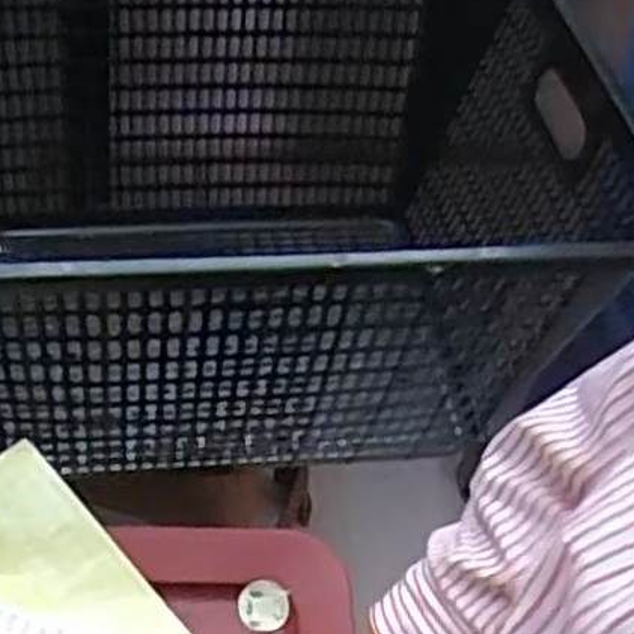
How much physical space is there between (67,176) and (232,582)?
54.2 cm

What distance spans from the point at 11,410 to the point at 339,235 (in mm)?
480

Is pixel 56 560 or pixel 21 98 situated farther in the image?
pixel 21 98

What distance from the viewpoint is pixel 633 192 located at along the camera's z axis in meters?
0.761

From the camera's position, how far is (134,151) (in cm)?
101.5

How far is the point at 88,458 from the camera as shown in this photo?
76.6 cm

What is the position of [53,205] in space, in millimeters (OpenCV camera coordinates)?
(-270, -114, 1017)

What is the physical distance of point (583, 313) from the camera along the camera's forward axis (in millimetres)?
707

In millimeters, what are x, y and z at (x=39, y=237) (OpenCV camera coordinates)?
(-285, -82, 1021)

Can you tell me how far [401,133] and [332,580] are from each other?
1.824 ft

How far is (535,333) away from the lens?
714 millimetres

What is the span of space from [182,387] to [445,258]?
213 millimetres

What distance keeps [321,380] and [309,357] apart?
0.034 m

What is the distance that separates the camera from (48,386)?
685 millimetres

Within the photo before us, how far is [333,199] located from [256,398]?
393 millimetres

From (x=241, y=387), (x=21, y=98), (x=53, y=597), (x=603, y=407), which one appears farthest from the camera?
(x=21, y=98)

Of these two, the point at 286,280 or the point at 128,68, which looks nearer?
the point at 286,280

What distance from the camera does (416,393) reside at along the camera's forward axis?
2.496 ft

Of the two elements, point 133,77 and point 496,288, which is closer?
point 496,288

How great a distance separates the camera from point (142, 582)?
0.593 meters

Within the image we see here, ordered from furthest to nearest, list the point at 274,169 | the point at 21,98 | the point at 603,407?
the point at 274,169, the point at 21,98, the point at 603,407

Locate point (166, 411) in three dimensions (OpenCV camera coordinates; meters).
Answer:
(-0.110, 0.069, 0.731)

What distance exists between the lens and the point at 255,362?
69.2cm
